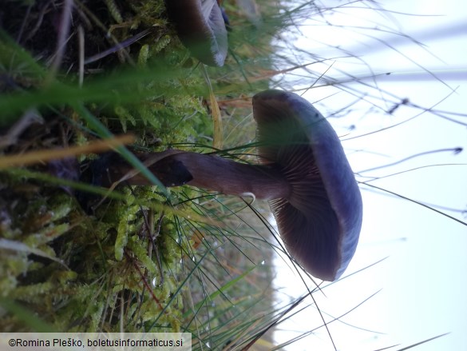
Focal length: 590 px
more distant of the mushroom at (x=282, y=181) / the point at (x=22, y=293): the mushroom at (x=282, y=181)
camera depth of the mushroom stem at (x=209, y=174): 7.3 inches
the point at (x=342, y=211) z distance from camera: 6.9 inches
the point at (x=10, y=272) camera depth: 6.0 inches
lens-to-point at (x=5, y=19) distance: 6.3 inches
